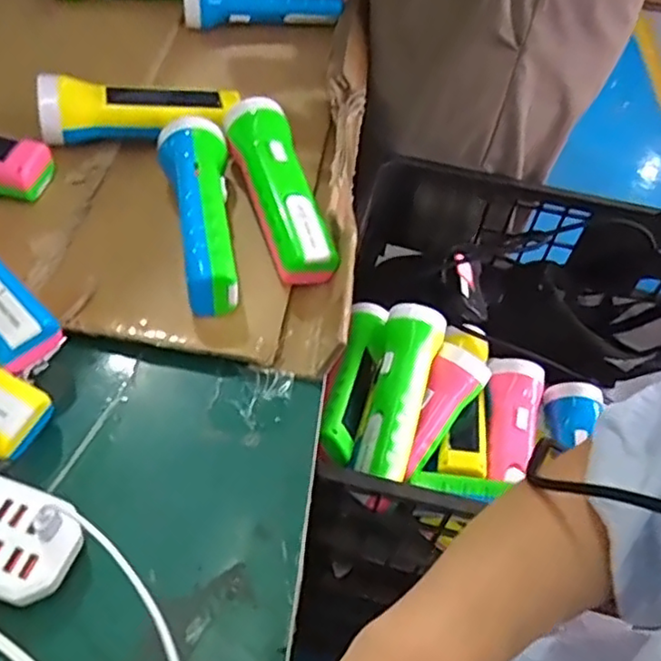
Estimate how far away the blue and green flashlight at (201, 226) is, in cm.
47.3
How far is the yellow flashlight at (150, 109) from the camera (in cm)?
53.7
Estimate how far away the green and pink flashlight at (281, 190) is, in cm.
50.2
